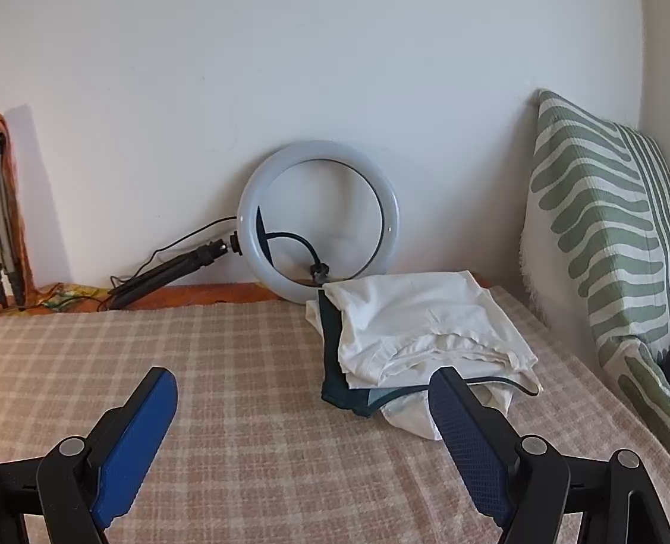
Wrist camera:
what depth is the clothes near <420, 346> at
38.9 cm
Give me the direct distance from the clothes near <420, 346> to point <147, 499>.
31.4 cm
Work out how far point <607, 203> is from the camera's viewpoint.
52.3 cm
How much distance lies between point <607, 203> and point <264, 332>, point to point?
62.9 cm
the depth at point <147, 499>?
24.2 cm
